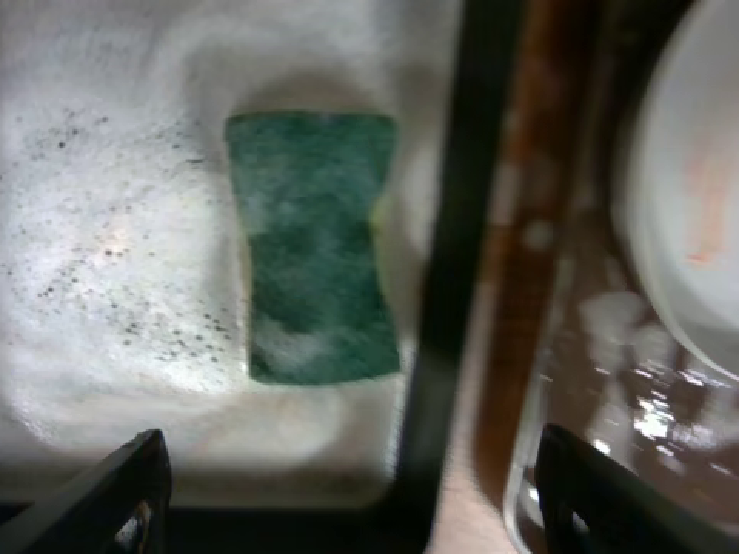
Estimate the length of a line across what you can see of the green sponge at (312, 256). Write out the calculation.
Actual span ~ 8.8 cm
Edges: (310, 112), (314, 383)
Span in the image = sqrt((314 - 310)**2 + (383 - 112)**2) = 271 px
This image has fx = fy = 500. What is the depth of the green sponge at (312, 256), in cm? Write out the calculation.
Depth = focal length * actual span / span in the image = 500 * 8.8 / 271 = 16.2 cm
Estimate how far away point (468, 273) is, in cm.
17.8
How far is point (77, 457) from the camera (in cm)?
19.5
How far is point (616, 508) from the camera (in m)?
0.068
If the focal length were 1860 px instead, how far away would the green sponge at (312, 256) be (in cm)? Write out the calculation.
Depth = focal length * actual span / span in the image = 1860 * 8.8 / 271 = 60.4 cm
